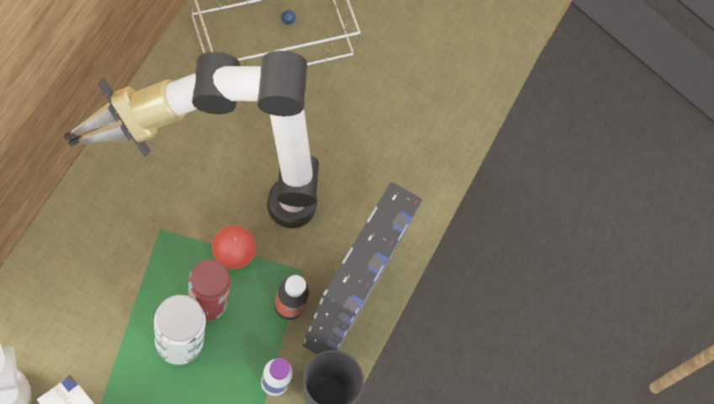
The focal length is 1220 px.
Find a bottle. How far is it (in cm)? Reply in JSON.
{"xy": [291, 297], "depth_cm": 185.6}
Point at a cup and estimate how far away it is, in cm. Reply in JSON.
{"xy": [333, 379], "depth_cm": 191.0}
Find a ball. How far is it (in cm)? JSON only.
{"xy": [288, 17], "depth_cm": 211.0}
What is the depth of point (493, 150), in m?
3.17
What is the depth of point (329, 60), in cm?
211.5
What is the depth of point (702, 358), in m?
2.70
